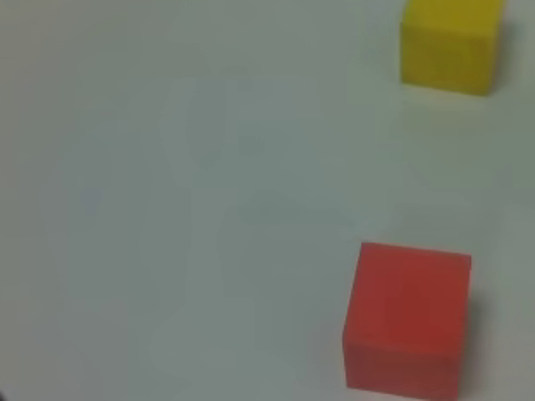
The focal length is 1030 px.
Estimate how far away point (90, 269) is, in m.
0.415
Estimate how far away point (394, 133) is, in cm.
45.4
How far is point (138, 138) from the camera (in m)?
0.457
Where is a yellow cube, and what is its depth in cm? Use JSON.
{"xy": [451, 28], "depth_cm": 43.9}
